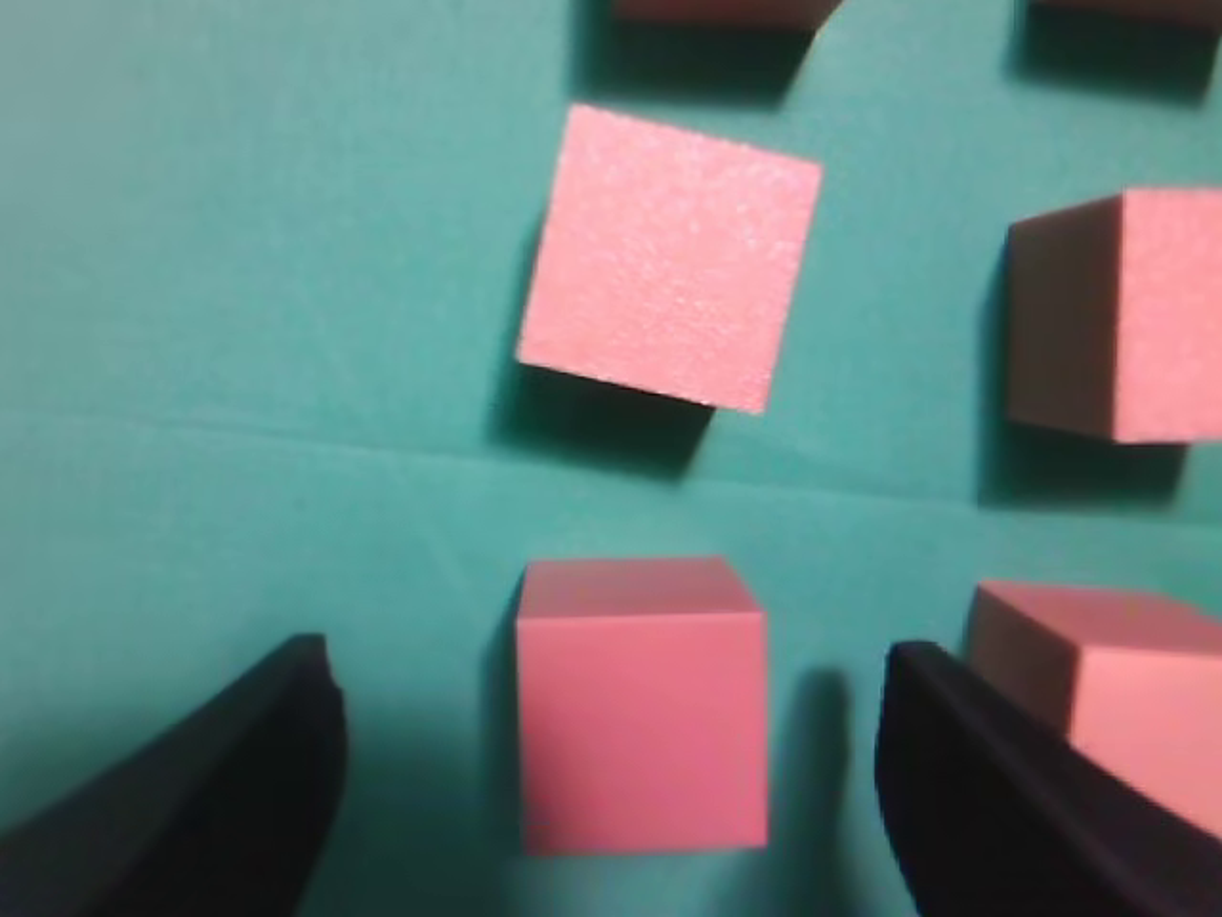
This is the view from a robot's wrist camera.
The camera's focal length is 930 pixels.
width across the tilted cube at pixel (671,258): 1.2 in
